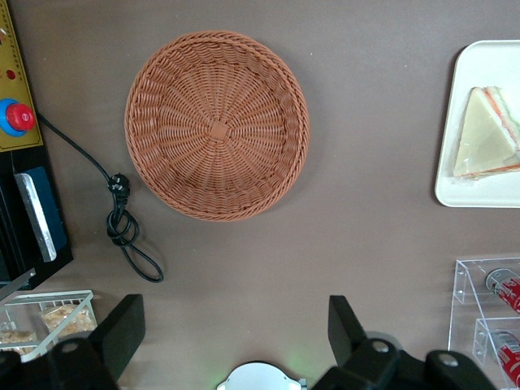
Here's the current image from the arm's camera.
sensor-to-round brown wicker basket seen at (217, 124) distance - 528 mm
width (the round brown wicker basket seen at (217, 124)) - 287 mm
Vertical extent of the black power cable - 30 mm
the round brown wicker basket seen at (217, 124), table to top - 59 mm
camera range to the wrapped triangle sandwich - 466 mm
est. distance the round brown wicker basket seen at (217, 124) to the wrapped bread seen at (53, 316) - 513 mm
